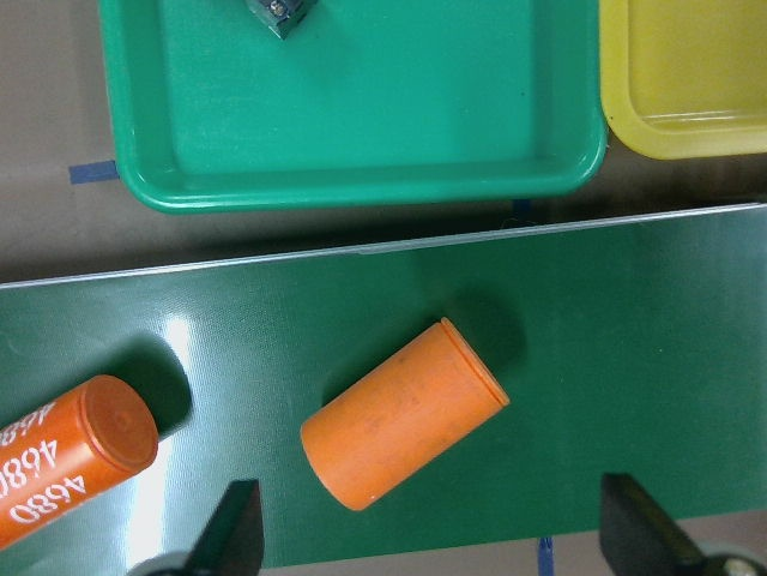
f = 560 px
Operator: In photo terms, if a rope tied to the yellow tray @ (683, 60) is pulled leftwards, does the yellow tray @ (683, 60) move toward the centre or away from the centre?
A) away from the centre B) toward the centre
Robot: B)
Operator: Hit the yellow tray @ (683, 60) sideways toward the farthest side edge of the frame. Which way is that, right or left?
A) left B) right
Robot: A)
